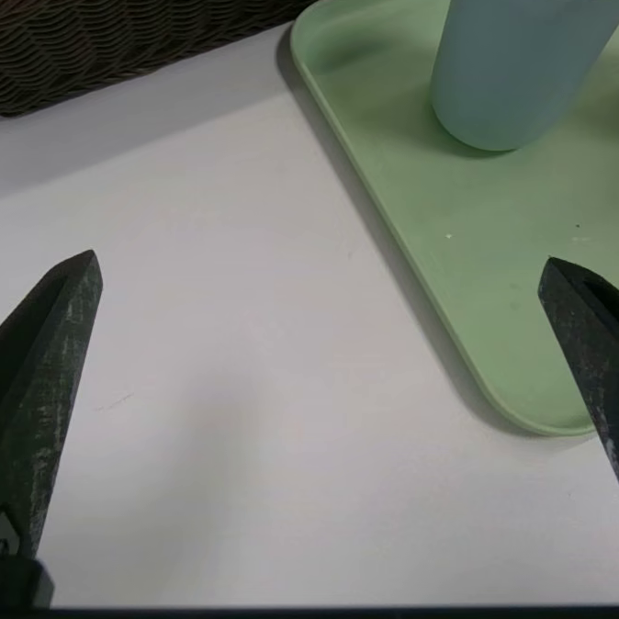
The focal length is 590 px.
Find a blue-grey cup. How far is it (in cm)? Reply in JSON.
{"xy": [536, 6], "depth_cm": 21.5}
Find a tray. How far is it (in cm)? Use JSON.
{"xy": [606, 199], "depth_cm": 29.2}
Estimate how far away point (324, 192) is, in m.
0.30
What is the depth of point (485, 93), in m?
0.27
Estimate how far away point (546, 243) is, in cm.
28.4
